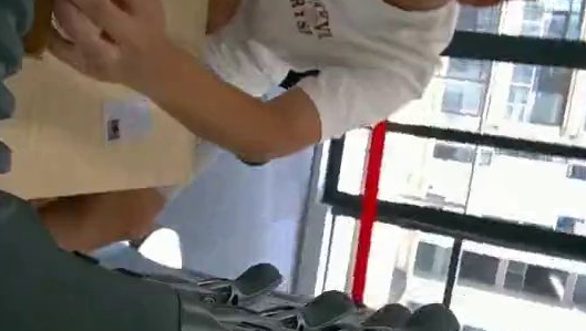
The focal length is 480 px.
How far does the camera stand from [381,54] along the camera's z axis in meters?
0.685

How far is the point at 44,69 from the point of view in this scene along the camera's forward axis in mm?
506

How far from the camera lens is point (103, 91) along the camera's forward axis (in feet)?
1.904

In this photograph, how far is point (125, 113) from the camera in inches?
24.47

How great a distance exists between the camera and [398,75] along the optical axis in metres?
0.693
